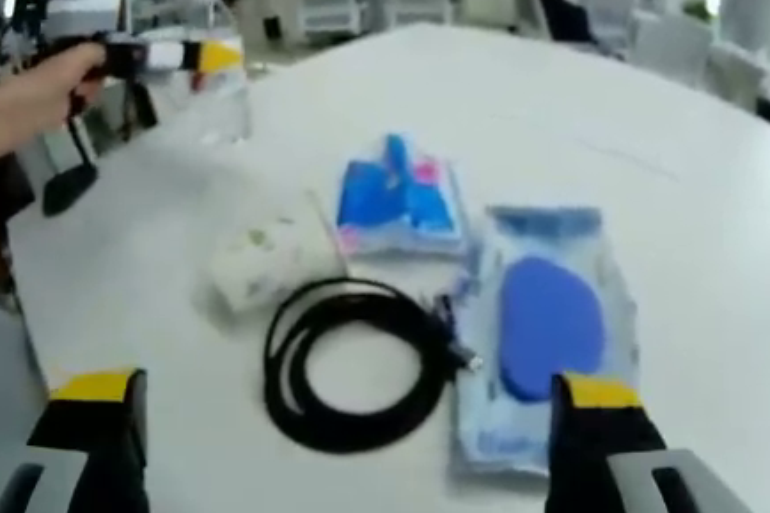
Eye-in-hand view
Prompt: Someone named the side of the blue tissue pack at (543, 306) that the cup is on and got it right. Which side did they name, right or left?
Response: left

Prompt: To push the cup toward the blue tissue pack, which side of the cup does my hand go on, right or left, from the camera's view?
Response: left

